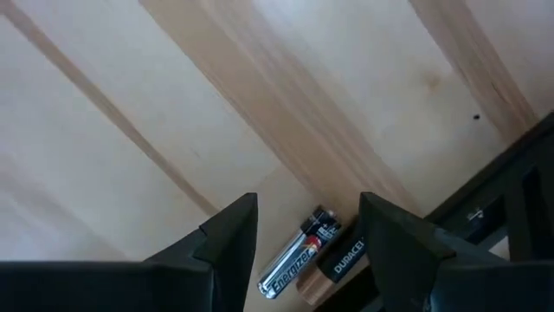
[INFO] Wrist camera up/down from the gripper axis toward the silvery battery located at (320,228): down
